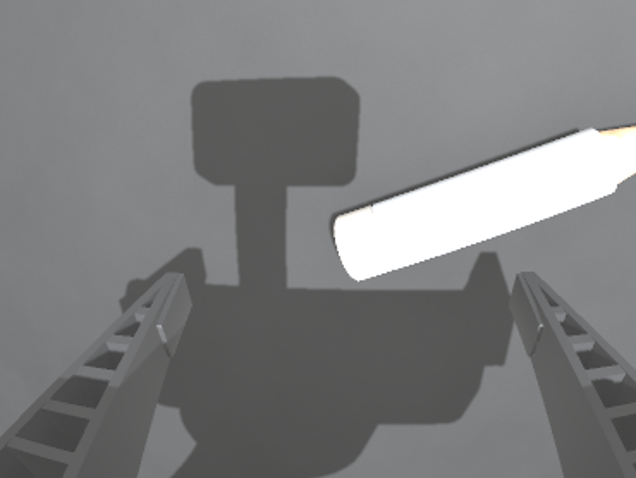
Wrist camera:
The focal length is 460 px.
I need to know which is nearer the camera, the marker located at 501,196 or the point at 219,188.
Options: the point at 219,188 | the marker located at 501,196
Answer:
the marker located at 501,196
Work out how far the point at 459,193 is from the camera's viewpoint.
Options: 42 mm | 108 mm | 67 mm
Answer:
108 mm
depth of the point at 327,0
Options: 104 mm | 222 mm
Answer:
104 mm
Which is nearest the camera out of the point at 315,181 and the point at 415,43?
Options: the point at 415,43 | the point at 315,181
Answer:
the point at 415,43
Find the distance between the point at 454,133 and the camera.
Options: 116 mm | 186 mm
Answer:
116 mm
